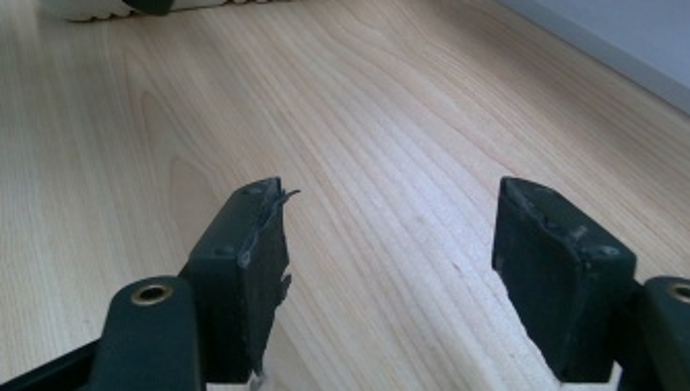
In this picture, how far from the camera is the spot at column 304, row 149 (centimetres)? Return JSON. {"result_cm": 21.9}
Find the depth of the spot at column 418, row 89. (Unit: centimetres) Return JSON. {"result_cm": 22.3}
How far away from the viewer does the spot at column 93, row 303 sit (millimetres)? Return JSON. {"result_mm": 203}
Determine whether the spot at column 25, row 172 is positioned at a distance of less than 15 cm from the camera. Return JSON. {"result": false}
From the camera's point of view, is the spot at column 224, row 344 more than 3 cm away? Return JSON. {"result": true}
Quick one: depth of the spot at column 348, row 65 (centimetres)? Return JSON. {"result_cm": 24.1}
